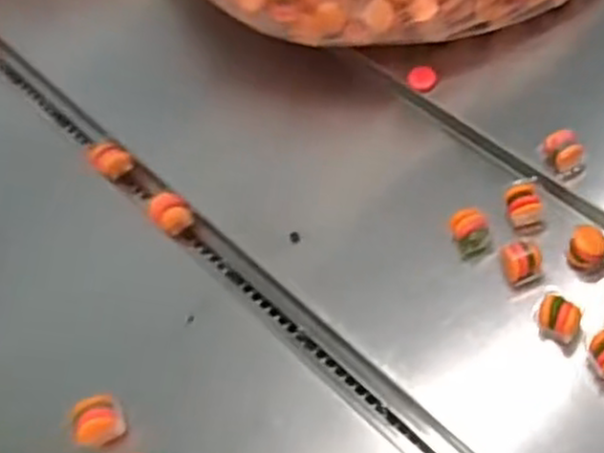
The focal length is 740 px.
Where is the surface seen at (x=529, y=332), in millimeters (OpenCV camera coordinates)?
(187, 87, 585)

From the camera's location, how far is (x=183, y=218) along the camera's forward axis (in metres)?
0.732

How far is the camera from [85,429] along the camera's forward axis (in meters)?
0.600

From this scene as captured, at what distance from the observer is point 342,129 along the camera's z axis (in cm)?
87.0

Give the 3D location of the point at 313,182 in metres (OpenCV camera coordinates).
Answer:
(0.020, -0.051, 0.896)

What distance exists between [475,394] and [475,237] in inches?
5.18

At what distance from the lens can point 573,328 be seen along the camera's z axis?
21.81 inches

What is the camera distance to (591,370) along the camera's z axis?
547 mm

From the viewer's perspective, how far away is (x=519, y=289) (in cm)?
60.3

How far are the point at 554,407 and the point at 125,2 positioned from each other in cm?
88.5

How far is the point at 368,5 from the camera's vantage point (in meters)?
0.710

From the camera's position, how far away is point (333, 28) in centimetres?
74.3

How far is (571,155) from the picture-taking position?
62.7cm

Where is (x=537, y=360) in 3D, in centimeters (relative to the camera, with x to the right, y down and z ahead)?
(18.7, 10.8, 56.6)

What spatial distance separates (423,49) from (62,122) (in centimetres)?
38.3
